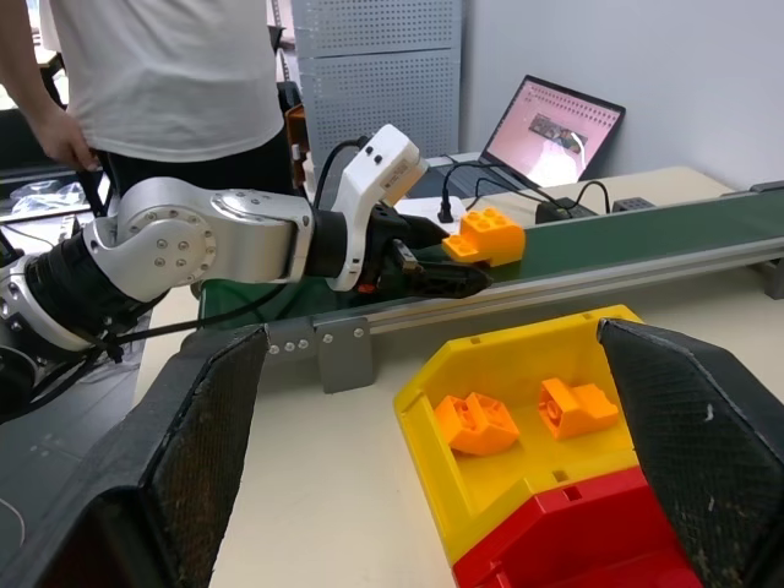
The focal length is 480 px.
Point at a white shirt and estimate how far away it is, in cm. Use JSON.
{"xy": [173, 76], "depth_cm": 79.2}
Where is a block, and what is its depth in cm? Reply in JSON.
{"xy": [491, 239], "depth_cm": 38.5}
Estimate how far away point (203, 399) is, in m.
0.07
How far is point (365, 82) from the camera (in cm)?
138.4
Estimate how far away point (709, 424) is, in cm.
6.8
